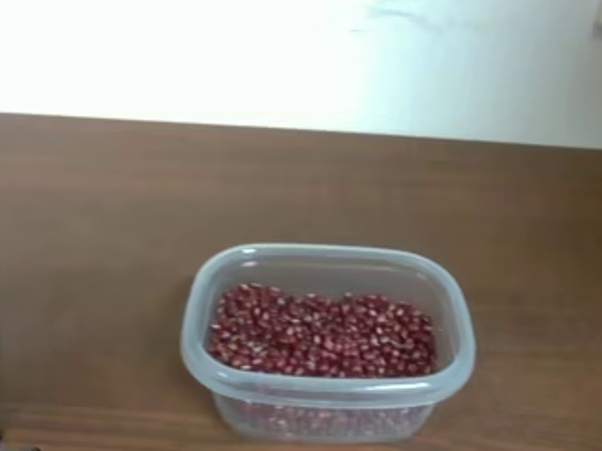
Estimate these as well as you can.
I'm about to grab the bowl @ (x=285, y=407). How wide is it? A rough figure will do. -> 16 cm wide.
